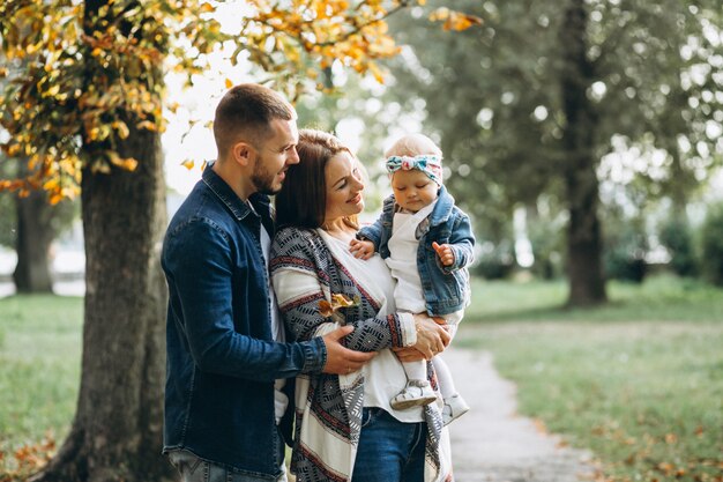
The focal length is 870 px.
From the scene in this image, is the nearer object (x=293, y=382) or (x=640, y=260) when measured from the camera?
(x=293, y=382)

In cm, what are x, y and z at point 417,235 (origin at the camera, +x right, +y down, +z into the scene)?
(21, -2, 324)

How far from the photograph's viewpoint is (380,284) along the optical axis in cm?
321

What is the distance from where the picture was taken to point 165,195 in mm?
5719

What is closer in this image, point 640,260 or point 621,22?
point 621,22

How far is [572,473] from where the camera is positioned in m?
6.79

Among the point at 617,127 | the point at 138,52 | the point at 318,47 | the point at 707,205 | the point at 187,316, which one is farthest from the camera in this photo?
the point at 707,205

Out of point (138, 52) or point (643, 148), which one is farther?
point (643, 148)

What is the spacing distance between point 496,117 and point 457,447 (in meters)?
12.3

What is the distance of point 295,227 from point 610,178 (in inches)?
677

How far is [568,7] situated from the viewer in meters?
18.2

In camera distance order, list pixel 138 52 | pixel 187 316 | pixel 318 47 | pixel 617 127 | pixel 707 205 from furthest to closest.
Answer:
pixel 707 205 > pixel 617 127 > pixel 318 47 > pixel 138 52 > pixel 187 316

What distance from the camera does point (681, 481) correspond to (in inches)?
250

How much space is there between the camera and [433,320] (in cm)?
315

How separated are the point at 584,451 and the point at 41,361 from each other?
22.7ft

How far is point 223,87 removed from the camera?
4805 mm

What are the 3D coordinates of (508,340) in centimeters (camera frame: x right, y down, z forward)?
(259, 175, 1523)

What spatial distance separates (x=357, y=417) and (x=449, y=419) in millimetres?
460

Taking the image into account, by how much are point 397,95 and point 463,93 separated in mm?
1722

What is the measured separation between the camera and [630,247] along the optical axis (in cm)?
2747

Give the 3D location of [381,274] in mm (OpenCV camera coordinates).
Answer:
(76, 126, 3242)

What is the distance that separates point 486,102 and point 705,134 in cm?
460

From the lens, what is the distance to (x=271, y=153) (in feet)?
9.66
